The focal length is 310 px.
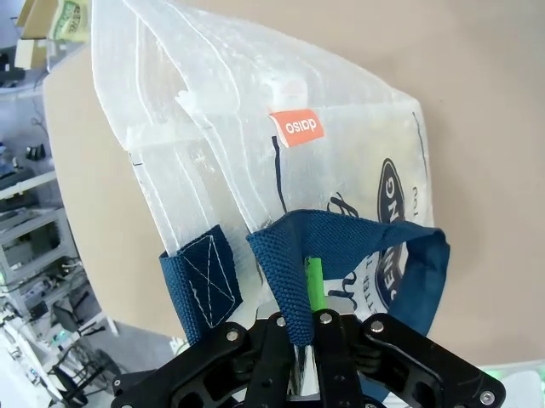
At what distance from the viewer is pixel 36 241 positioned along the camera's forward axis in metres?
1.67

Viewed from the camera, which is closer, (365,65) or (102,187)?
(365,65)

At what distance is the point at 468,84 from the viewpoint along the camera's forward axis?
0.919ft

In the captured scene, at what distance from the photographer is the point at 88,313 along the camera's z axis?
190.1 centimetres

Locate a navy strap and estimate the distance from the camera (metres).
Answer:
[285, 264], 0.102 metres

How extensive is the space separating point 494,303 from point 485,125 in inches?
9.60

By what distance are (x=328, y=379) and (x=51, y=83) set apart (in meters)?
0.70

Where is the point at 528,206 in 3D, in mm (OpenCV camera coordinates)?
(317, -4, 291)

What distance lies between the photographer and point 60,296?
1.69 metres

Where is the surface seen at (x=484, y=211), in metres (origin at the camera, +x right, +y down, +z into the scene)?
(0.258, 0.001, 0.316)

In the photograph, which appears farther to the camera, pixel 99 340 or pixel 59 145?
pixel 99 340

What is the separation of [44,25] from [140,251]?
65.48 inches

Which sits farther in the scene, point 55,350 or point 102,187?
point 55,350

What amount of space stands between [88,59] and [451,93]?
0.57 metres

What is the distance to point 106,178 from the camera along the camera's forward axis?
19.64 inches

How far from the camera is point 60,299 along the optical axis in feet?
5.80

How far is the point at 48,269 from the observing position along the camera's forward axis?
1730 mm

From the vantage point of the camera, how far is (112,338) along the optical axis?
1.96m
